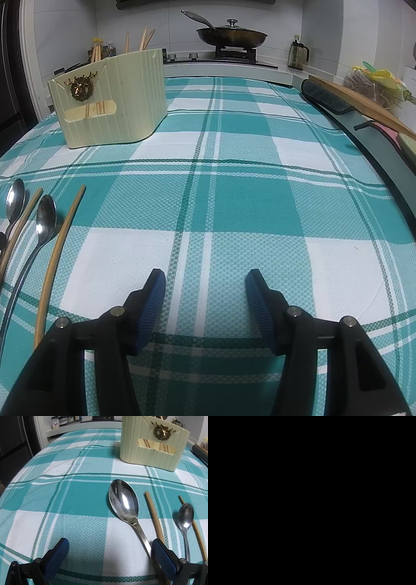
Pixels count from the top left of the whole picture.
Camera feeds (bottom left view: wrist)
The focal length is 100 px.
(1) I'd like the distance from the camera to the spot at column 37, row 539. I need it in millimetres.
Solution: 110 mm
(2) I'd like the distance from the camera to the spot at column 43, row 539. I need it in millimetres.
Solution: 110 mm
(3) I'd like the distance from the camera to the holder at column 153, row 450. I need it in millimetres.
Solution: 185 mm
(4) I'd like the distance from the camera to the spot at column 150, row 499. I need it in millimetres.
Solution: 144 mm
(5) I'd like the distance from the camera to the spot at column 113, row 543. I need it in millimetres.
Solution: 109 mm
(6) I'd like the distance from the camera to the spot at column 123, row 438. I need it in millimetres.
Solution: 192 mm
